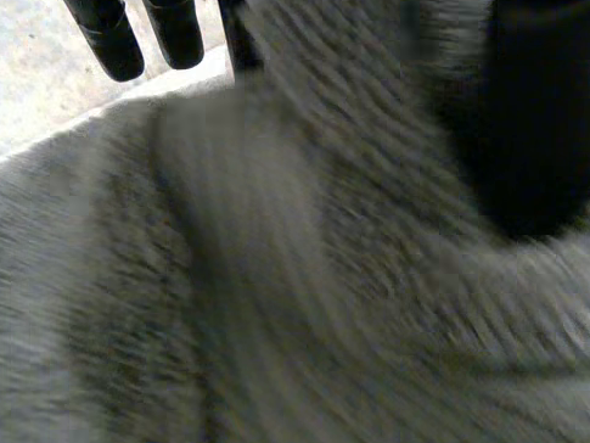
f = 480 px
The estimated depth of point (108, 94) from the camera is 531 mm.
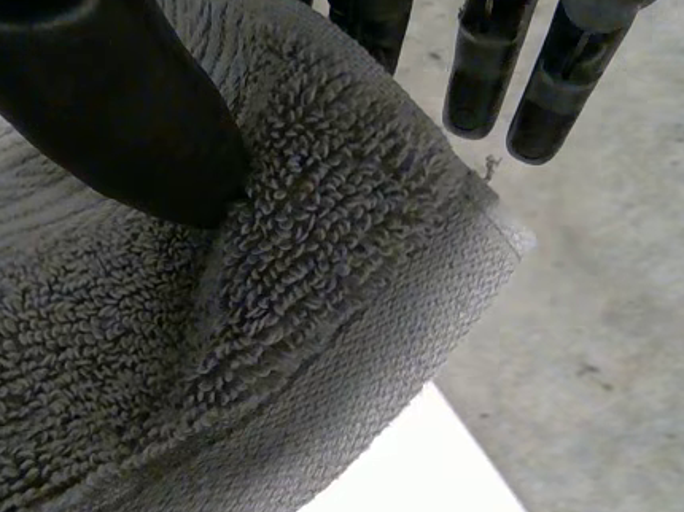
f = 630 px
The estimated depth of point (619, 210) from the camera is 491 mm.
